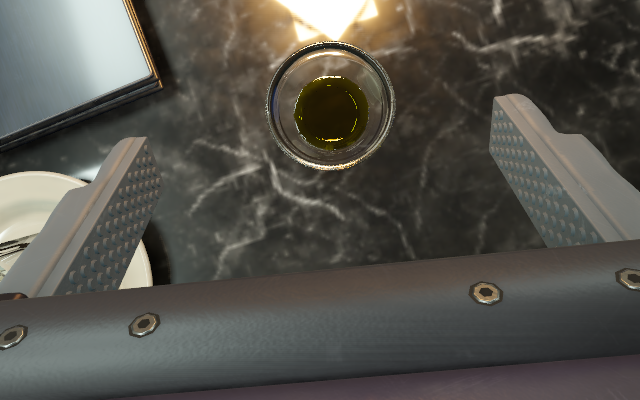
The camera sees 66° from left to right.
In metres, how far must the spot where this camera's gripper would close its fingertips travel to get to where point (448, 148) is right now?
0.17

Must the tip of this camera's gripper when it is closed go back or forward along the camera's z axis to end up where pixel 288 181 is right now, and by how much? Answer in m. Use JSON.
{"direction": "forward", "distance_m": 0.158}

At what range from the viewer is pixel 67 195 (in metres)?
0.13

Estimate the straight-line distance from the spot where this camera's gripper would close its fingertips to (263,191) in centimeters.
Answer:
16.4

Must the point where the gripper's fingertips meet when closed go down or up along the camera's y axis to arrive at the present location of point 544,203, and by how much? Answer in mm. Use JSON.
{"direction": "down", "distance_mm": 20}

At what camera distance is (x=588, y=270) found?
7.2 cm

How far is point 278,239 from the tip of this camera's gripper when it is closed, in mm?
167

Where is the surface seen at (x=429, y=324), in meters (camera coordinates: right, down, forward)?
(0.015, 0.017, 0.067)

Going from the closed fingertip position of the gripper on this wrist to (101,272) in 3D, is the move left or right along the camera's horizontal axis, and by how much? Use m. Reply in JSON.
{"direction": "left", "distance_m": 0.054}

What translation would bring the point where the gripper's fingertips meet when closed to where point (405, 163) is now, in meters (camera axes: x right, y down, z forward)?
(0.055, -0.005, 0.154)

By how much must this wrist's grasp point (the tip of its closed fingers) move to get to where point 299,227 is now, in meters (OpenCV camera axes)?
(-0.014, 0.037, 0.158)

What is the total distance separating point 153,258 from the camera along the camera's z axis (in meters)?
0.33

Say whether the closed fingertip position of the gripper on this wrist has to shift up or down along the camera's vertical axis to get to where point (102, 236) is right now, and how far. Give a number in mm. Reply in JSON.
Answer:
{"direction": "down", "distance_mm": 28}

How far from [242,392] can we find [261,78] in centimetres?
28.1

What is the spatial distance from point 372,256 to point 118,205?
0.680 ft

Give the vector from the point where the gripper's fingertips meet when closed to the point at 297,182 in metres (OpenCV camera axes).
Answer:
(-0.015, 0.007, 0.158)

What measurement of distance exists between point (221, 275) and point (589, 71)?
27.0 cm

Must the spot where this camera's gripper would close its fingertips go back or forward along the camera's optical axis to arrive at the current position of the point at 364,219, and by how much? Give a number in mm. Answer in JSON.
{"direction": "forward", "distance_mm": 155}

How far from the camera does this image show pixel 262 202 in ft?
1.06

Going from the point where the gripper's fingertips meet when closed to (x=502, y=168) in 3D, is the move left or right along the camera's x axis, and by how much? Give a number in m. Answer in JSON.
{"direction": "right", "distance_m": 0.056}
